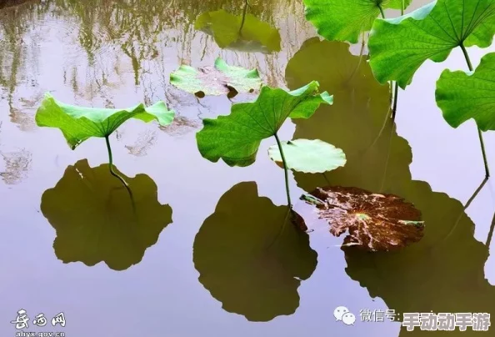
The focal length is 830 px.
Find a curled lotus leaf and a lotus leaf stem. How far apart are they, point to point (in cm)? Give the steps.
Curled lotus leaf: at (95, 118), depth ≈ 233.6 cm
Lotus leaf stem: at (479, 132), depth ≈ 256.6 cm
Difference across the image ≈ 114.8 cm
Depth difference = 256.6 − 233.6 = 23.0 cm
Straight-line distance = √(difference across the image² + depth difference²) = √(114.8² + 23.0²) = 117.1 cm
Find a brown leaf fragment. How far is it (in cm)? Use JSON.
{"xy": [369, 218], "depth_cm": 232.7}
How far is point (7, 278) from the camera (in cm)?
221.0
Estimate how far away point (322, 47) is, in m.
3.566
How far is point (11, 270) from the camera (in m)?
2.233
